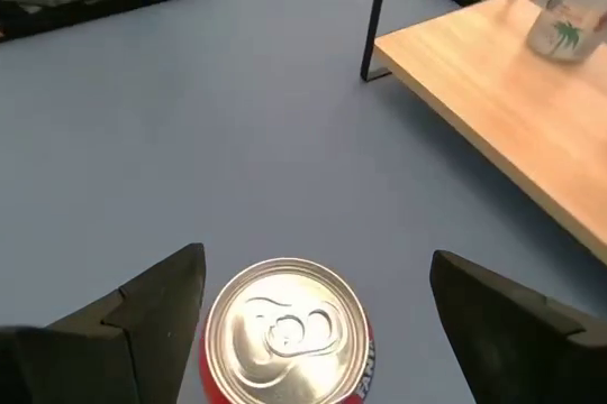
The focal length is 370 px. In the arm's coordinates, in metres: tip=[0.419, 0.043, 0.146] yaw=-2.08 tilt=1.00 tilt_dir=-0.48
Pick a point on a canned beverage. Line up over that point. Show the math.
Canned beverage: at (288, 341)
Going straight down, the gripper lands at: (321, 297)
Gap right in the picture ≈ -0.012 m
Gap up in the picture ≈ -0.015 m
Picture right, in the arm's axes = (cos(yaw), sin(yaw)) = (cos(-2.08), sin(-2.08)) = (-0.487, -0.873)
Picture up, in the arm's axes = (-sin(yaw), cos(yaw)) = (0.873, -0.487)
Move = gap right × picture right + gap up × picture up = -0.012 × (-0.487, -0.873) + (-0.015) × (0.873, -0.487) = (-0.007, 0.018) m
New position = tip + move = (0.419, 0.043) + (-0.007, 0.018) = (0.412, 0.061) m
Length of the move = √((-0.007)² + 0.018²) = 0.019 m
Lined up already (within 0.02 m)? 0.019 < 0.02, so yes
